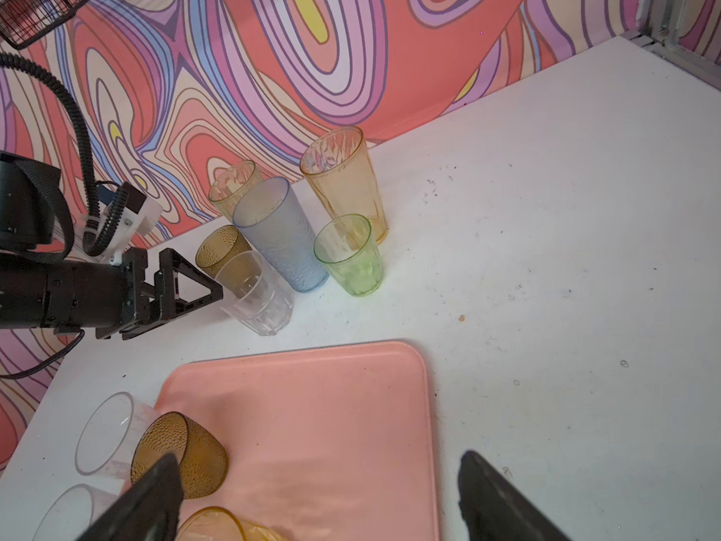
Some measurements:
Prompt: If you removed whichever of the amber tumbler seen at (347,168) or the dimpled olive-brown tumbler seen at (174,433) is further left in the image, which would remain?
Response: the amber tumbler

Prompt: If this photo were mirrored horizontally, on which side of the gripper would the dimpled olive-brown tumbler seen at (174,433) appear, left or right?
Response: right

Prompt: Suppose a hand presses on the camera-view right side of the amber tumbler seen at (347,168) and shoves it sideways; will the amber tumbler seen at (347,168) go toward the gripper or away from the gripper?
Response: toward the gripper

